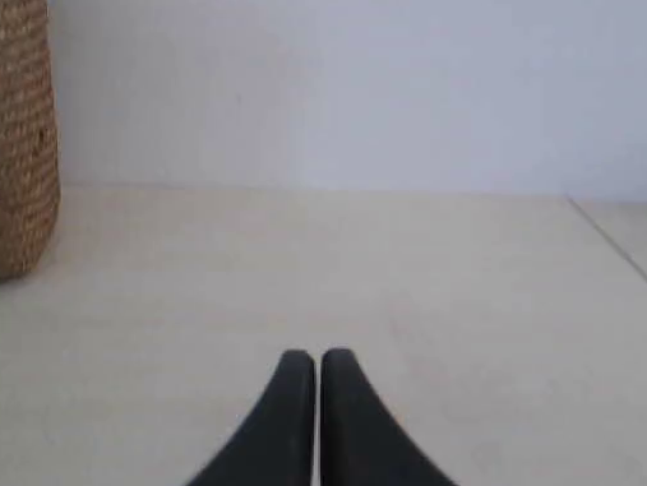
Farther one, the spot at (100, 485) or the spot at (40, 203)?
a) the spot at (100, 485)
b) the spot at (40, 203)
b
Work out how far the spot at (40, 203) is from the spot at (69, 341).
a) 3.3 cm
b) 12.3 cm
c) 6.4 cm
b
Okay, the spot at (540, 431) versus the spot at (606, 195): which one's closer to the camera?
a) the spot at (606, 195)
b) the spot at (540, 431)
b
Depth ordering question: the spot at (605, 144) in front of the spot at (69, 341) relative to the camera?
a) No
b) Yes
a
